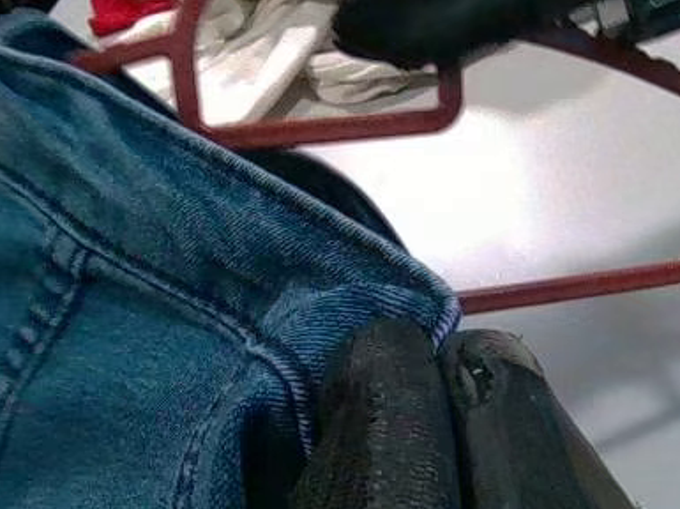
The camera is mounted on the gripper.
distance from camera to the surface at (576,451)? 67 millimeters
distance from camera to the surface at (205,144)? 128 millimeters
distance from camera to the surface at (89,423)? 135 millimeters
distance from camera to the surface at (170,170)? 132 millimeters
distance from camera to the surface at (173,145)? 132 millimeters
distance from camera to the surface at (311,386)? 98 millimeters
